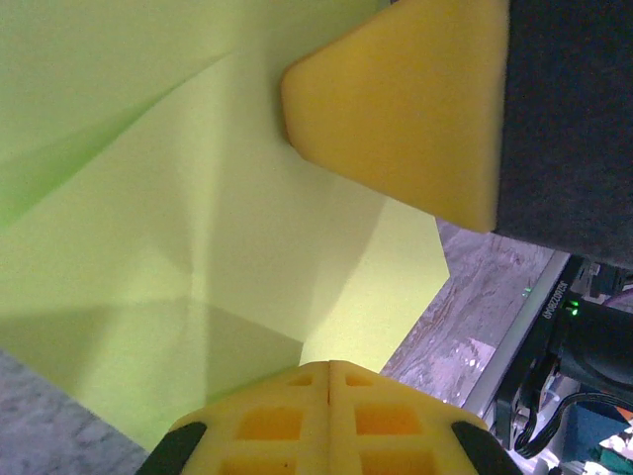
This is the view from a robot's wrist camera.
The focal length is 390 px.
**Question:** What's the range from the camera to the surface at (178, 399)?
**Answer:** Around 7.0 centimetres

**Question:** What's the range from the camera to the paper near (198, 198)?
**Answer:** Around 6.5 centimetres

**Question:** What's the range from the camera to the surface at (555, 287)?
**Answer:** Around 30.1 centimetres

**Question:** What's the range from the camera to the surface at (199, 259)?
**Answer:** Around 6.7 centimetres

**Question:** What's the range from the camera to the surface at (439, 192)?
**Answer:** Around 5.6 centimetres

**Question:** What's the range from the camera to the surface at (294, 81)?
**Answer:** Around 6.6 centimetres

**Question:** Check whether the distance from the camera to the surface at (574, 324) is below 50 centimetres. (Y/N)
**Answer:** Y

